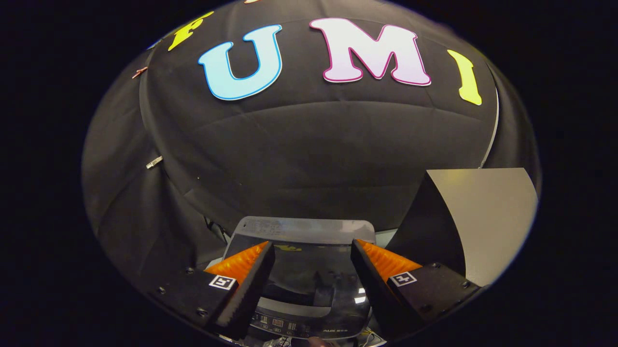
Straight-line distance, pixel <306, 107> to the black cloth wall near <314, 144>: 15 cm.
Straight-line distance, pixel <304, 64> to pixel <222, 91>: 30 cm.
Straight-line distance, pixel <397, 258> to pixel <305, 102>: 49 cm.
